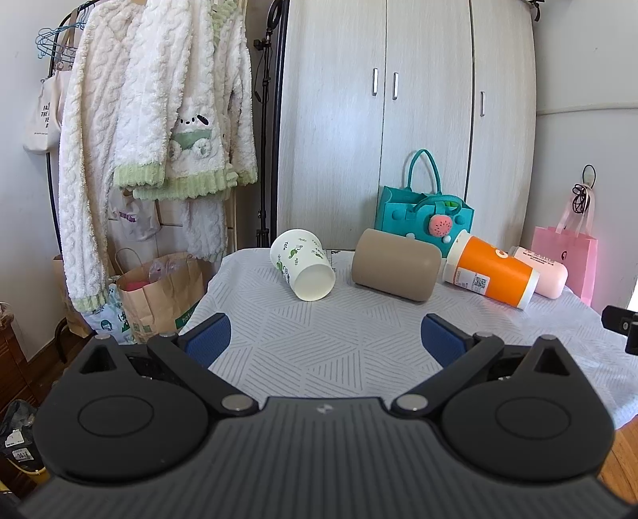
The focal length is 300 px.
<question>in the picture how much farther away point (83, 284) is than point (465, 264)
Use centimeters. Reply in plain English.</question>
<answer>In this image, point (83, 284) is behind point (465, 264) by roughly 22.9 centimeters.</answer>
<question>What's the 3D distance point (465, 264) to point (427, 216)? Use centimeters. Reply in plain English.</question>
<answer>The distance of point (465, 264) from point (427, 216) is about 47.6 centimeters.</answer>
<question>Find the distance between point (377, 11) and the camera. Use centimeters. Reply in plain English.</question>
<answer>Point (377, 11) appears at a camera distance of 78.6 centimeters.</answer>
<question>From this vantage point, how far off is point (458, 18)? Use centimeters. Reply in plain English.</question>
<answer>The camera is separated from point (458, 18) by 79.2 centimeters.</answer>
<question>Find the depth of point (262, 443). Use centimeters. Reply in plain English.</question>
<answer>The estimated depth of point (262, 443) from the camera is 4.6 centimeters.</answer>
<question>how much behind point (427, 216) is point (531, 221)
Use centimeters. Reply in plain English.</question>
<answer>Point (531, 221) sits deeper in the scene than point (427, 216), by 22.8 centimeters.</answer>
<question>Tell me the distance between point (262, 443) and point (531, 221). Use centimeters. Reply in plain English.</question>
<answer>The direct distance between point (262, 443) and point (531, 221) works out to 136.5 centimeters.</answer>
